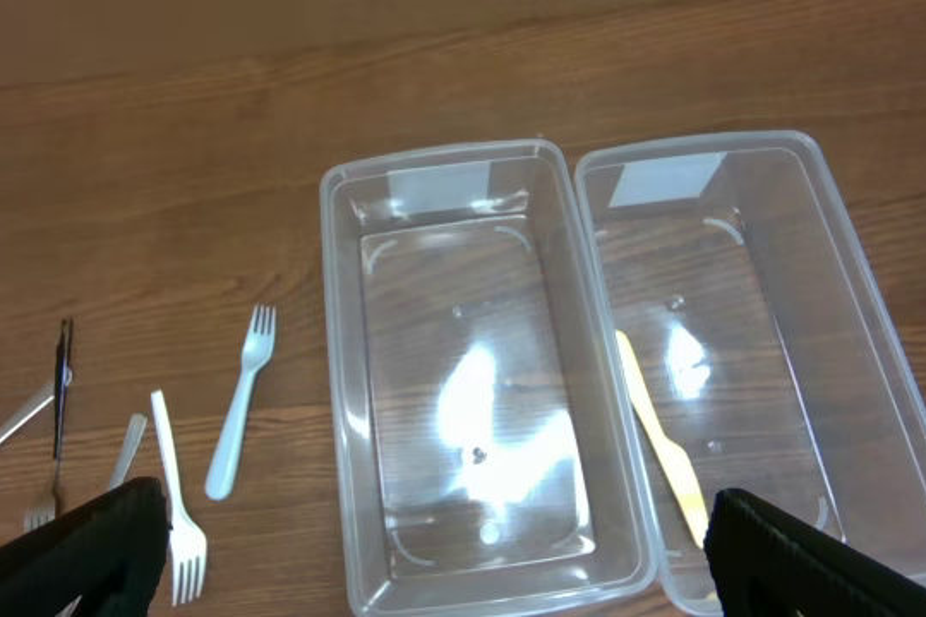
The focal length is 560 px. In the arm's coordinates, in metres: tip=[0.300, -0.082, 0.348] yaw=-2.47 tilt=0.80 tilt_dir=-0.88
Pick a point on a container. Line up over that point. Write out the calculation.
Container: pixel (498, 513)
Going straight down, the gripper lands at: (445, 509)
Offset right in the image ~ 0.041 m
Offset up in the image ~ -0.003 m
Image right, in the arm's axes = (cos(yaw), sin(yaw)) = (cos(-2.47), sin(-2.47)) = (-0.783, -0.622)
Image up, in the arm's axes = (-sin(yaw), cos(yaw)) = (0.622, -0.783)
Move = offset right * image right + offset up * image up = 0.041 * (-0.783, -0.622) + (-0.003) * (0.622, -0.783) = (-0.034, -0.023) m
Goal = tip + move = (0.300, -0.082) + (-0.034, -0.023) = (0.266, -0.105) m
Length of the move = sqrt((-0.034)**2 + (-0.023)**2) = 0.041 m
Lined up to begin with (within 0.02 m)? 0.041 >= 0.02, so no
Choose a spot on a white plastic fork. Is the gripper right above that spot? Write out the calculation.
White plastic fork: pixel (258, 348)
Going straight down, the gripper lands at: (445, 509)
Offset right in the image ~ -0.160 m
Offset up in the image ~ 0.128 m
Image right, in the arm's axes = (cos(yaw), sin(yaw)) = (cos(-2.47), sin(-2.47)) = (-0.783, -0.622)
Image up, in the arm's axes = (-sin(yaw), cos(yaw)) = (0.622, -0.783)
Move = offset right * image right + offset up * image up = -0.160 * (-0.783, -0.622) + 0.128 * (0.622, -0.783) = (0.205, -0.001) m
Goal = tip + move = (0.300, -0.082) + (0.205, -0.001) = (0.505, -0.083) m
Length of the move = sqrt(0.205**2 + (-0.001)**2) = 0.205 m
Lined up (within 0.02 m)? 0.205 >= 0.02, so no
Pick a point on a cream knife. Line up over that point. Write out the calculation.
Cream knife: pixel (673, 456)
Going straight down, the gripper lands at: (445, 509)
Offset right in the image ~ 0.178 m
Offset up in the image ~ 0.040 m
Image right, in the arm's axes = (cos(yaw), sin(yaw)) = (cos(-2.47), sin(-2.47)) = (-0.783, -0.622)
Image up, in the arm's axes = (-sin(yaw), cos(yaw)) = (0.622, -0.783)
Move = offset right * image right + offset up * image up = 0.178 * (-0.783, -0.622) + 0.040 * (0.622, -0.783) = (-0.114, -0.142) m
Goal = tip + move = (0.300, -0.082) + (-0.114, -0.142) = (0.186, -0.224) m
Length of the move = sqrt((-0.114)**2 + (-0.142)**2) = 0.182 m
Lined up to begin with (within 0.02 m)? 0.182 >= 0.02, so no
